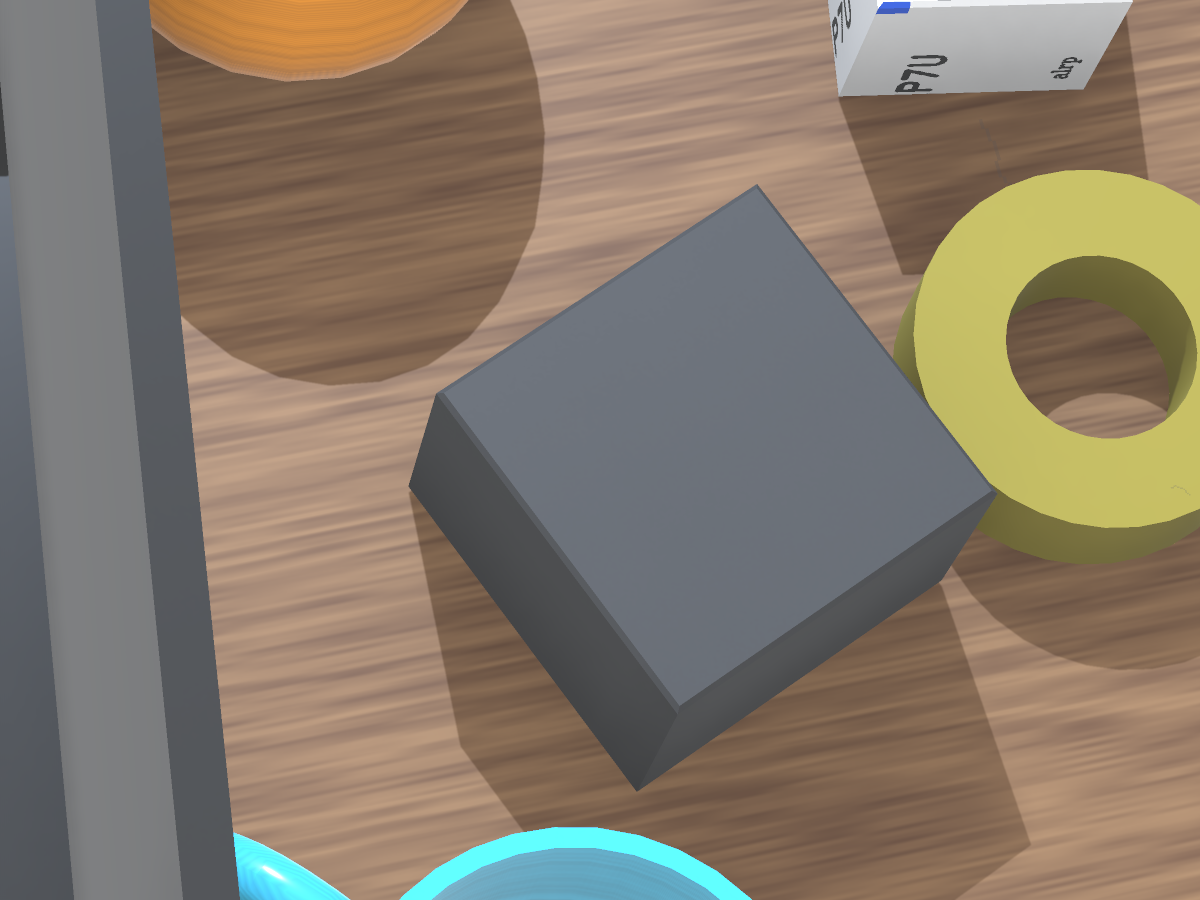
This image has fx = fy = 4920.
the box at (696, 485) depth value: 758 mm.
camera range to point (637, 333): 765 mm.
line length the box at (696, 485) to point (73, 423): 117 mm.
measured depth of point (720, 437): 761 mm.
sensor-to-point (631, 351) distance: 764 mm.
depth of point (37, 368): 762 mm.
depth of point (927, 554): 771 mm.
